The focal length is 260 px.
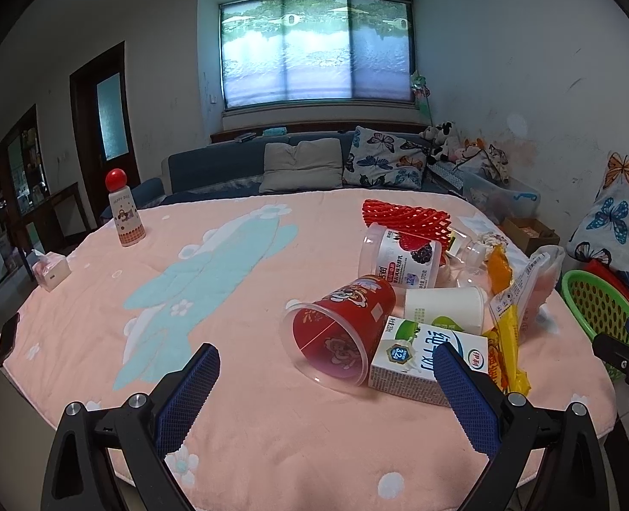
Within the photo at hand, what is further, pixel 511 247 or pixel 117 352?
pixel 511 247

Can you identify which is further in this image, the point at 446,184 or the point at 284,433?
the point at 446,184

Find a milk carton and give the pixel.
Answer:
(427, 365)

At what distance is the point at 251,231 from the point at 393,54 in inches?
111.57

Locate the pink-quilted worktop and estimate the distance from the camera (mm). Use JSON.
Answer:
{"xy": [281, 450], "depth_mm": 176}

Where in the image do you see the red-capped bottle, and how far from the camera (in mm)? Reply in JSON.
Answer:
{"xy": [125, 213], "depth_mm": 510}

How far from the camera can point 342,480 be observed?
150 millimetres

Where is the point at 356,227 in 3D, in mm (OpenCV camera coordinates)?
(84, -57, 523)

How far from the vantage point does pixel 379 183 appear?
178.2cm

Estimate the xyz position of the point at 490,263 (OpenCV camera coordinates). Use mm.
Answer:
(253, 8, 319)

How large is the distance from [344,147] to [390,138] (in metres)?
0.367

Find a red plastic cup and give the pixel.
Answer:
(337, 327)

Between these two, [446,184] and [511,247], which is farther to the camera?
[446,184]

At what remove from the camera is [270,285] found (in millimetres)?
380

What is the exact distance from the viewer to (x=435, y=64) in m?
1.805

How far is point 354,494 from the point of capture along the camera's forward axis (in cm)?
13.8

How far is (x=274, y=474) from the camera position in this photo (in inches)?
6.16

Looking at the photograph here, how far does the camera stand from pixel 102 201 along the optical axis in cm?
231.0

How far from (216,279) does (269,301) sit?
0.115 m

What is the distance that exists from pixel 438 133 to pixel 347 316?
2.101m

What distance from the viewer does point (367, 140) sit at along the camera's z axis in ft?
6.008
